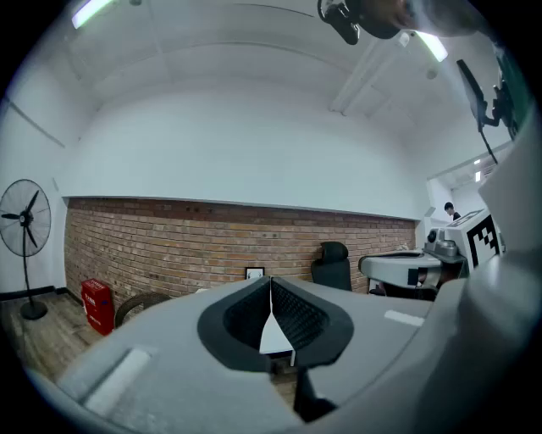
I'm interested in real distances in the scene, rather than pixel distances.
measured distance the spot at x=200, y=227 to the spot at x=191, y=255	0.23 m
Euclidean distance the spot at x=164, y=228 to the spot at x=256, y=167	0.92 m
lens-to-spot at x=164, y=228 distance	0.88 m
